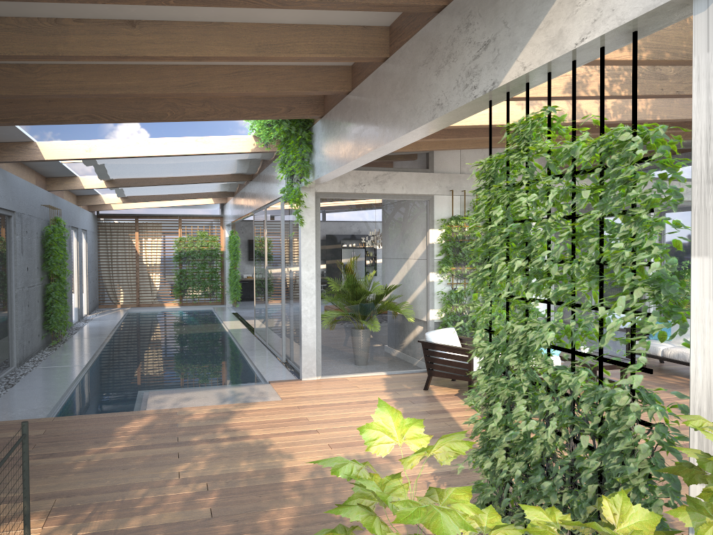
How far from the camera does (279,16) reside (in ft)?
15.4

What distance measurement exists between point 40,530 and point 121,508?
20.5 inches

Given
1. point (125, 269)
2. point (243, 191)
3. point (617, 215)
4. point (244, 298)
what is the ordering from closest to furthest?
1. point (617, 215)
2. point (243, 191)
3. point (125, 269)
4. point (244, 298)

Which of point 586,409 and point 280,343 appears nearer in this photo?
point 586,409

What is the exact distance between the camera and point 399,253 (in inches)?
359

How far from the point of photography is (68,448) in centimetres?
571

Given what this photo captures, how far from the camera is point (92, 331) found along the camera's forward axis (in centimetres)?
1437

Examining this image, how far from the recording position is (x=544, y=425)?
3.15 m

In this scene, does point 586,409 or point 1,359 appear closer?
point 586,409

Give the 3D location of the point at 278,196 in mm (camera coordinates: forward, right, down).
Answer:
(10336, -1300, -1183)

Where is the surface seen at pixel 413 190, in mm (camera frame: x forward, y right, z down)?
(9103, 837, -1134)

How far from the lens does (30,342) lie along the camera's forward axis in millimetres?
10618

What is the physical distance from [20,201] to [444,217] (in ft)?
22.5

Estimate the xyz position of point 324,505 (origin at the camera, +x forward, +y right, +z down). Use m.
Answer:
(4.41, -0.23, 1.70)

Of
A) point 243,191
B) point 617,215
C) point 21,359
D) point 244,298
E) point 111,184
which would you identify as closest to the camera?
point 617,215

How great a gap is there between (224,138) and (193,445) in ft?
17.4

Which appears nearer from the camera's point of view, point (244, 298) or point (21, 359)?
point (21, 359)

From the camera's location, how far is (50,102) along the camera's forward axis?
6.48 metres

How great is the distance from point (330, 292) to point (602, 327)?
626 centimetres

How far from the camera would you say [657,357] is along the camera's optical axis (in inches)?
358

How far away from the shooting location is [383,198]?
8.99 meters

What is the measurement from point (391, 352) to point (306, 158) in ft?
10.3

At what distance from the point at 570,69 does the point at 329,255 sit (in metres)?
6.00
